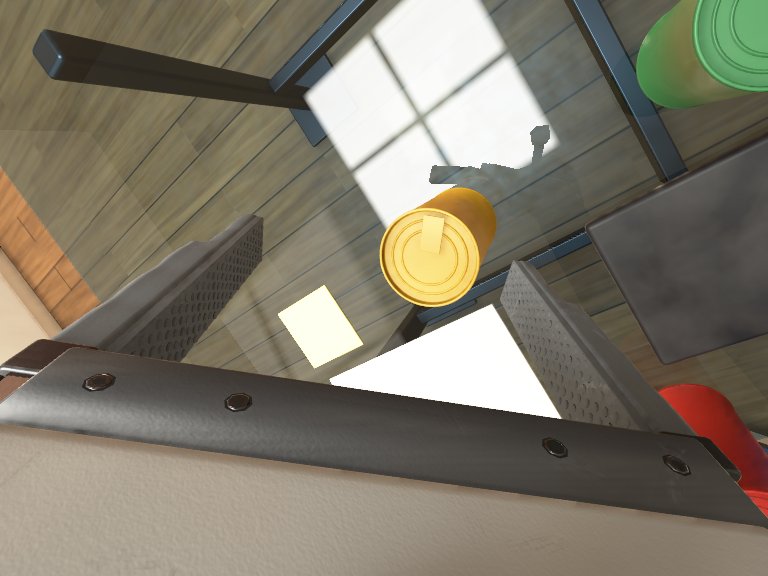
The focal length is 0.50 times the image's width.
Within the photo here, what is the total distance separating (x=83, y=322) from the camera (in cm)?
9.9

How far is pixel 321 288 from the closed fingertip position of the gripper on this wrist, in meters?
0.244

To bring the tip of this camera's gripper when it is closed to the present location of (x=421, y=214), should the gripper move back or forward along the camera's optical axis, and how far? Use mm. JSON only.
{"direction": "forward", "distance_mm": 49}

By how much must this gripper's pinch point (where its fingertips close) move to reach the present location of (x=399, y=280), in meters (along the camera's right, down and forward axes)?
(0.009, 0.009, 0.070)

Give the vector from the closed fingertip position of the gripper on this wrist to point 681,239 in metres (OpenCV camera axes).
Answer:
(0.222, -0.022, 0.090)

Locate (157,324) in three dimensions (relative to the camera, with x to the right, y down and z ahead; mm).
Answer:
(-62, 10, 108)

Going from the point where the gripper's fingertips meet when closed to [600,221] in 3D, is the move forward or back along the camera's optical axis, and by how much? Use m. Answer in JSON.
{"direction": "forward", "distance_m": 0.106}

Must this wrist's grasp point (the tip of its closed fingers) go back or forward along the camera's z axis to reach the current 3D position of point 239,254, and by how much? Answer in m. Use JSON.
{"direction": "back", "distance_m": 0.040}

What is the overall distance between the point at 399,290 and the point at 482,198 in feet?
0.415

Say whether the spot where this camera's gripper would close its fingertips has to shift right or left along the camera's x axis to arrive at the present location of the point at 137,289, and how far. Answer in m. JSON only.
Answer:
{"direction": "left", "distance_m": 0.074}

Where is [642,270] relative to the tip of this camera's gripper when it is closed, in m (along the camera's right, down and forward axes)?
(0.203, 0.001, 0.106)

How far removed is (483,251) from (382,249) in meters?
0.070

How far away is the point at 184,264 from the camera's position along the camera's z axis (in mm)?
136

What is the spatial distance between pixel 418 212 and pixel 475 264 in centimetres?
5.0

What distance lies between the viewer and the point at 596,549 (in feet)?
0.184

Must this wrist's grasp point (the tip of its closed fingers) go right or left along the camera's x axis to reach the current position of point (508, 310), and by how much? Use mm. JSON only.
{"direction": "right", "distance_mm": 61}

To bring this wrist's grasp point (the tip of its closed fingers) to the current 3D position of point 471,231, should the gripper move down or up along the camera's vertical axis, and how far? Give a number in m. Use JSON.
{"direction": "up", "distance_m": 0.021}

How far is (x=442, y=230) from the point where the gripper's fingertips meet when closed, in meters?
0.062

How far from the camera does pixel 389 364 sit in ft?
1.450

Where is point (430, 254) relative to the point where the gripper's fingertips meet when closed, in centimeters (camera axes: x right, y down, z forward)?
(2.9, -0.8, 5.6)
